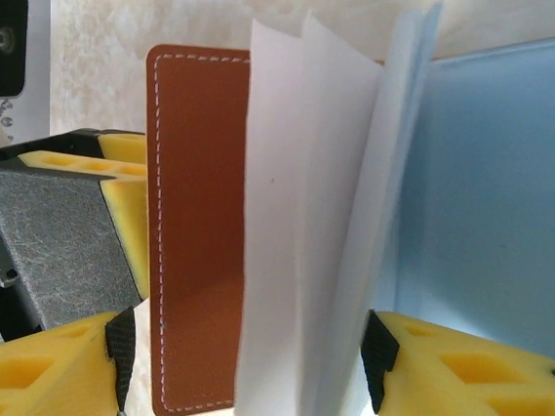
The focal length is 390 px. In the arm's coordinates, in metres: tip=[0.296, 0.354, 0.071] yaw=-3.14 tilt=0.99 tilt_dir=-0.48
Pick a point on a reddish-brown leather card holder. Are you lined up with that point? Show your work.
Reddish-brown leather card holder: pixel (198, 86)
Going straight down, the gripper lands at: (378, 287)
Gap right in the picture ≈ -0.014 m
Gap up in the picture ≈ 0.060 m
Picture right, in the arm's axes = (cos(yaw), sin(yaw)) = (cos(-3.14), sin(-3.14)) = (-1.000, -0.002)
Picture up, in the arm's axes = (-sin(yaw), cos(yaw)) = (0.002, -1.000)
Move = gap right × picture right + gap up × picture up = -0.014 × (-1.000, -0.002) + 0.060 × (0.002, -1.000) = (0.014, -0.060) m
New position = tip + move = (0.296, 0.354) + (0.014, -0.060) = (0.310, 0.294) m
Length of the move = √(0.014² + (-0.060)²) = 0.062 m
Lined up (within 0.02 m)? 0.062 ≥ 0.02, so no
